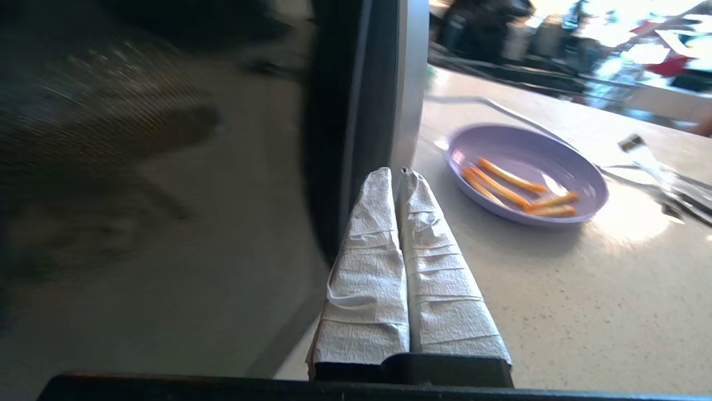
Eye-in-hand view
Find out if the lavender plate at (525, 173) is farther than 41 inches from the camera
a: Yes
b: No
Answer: b
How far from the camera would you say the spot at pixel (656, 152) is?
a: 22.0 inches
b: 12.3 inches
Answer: a
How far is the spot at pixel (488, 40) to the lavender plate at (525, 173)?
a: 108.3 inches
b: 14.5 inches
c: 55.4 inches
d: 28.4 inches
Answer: d
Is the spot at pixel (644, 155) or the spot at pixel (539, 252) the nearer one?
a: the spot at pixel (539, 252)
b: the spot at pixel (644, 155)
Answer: a
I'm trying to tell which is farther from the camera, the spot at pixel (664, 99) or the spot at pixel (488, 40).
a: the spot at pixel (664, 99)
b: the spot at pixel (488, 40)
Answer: a
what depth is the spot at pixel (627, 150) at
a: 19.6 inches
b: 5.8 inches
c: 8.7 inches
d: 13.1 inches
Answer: a
